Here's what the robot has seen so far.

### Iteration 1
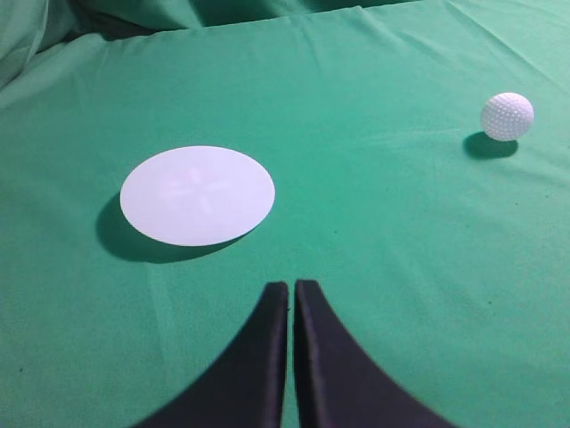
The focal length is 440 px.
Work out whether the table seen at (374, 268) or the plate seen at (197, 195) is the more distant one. the plate
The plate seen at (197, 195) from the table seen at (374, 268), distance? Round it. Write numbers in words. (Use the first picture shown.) fifteen centimetres
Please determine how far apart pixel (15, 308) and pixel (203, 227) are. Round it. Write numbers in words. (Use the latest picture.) thirteen centimetres

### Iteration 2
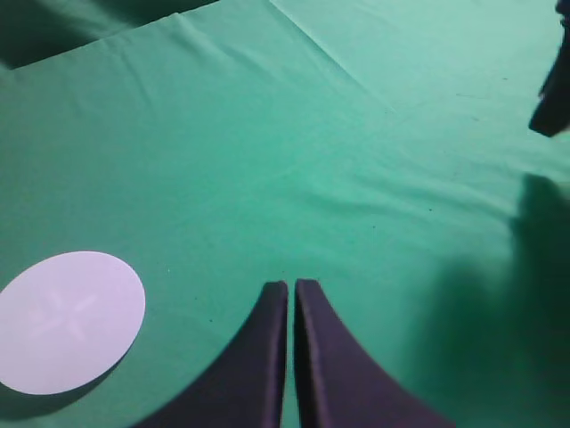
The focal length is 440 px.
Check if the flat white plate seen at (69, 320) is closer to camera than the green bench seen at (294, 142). yes
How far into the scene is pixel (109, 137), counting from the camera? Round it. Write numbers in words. forty-nine centimetres
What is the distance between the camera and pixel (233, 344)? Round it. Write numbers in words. eight centimetres

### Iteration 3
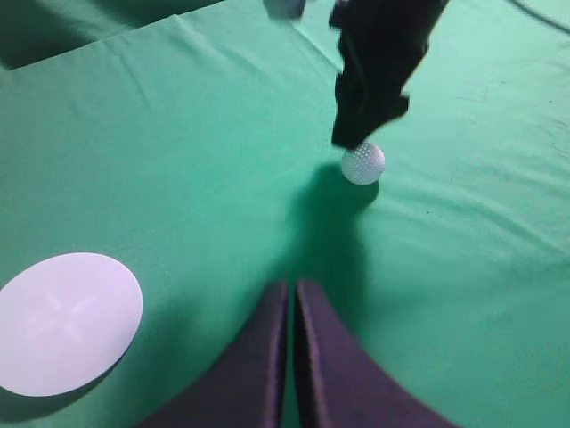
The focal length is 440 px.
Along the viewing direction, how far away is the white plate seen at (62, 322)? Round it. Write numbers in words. thirty-four centimetres
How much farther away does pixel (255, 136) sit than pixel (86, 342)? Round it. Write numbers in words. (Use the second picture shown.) thirteen centimetres
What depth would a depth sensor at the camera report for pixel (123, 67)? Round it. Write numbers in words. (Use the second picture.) fifty-seven centimetres
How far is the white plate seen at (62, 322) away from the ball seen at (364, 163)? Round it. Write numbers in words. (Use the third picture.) twenty-eight centimetres
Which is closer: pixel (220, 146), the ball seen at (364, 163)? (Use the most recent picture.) the ball seen at (364, 163)
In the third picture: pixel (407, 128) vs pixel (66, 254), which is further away pixel (407, 128)
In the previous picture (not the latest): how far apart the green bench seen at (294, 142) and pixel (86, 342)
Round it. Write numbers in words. twenty-six centimetres
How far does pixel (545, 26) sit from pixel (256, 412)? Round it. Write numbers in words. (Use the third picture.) sixty-two centimetres
